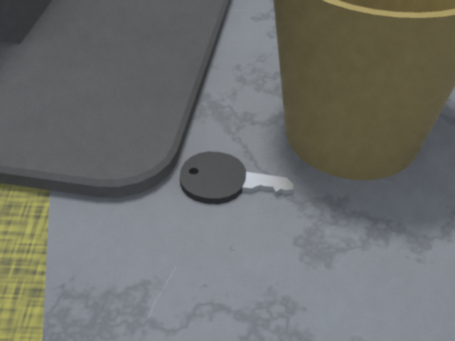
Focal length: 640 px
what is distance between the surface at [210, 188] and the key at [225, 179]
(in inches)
0.3 inches
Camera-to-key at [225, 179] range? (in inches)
10.0 inches
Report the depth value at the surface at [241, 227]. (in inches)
9.5 inches
